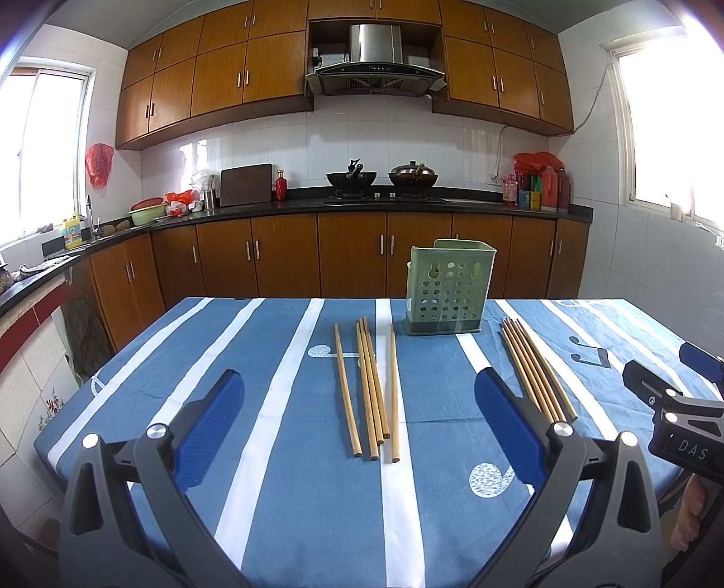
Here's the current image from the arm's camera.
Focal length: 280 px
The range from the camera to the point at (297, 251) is 60.3 in.
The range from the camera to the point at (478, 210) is 58.2 in.
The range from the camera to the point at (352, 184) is 62.7 in.
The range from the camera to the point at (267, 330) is 17.9 in.
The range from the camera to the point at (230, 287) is 62.8 in.
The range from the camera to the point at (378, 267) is 62.7 in.
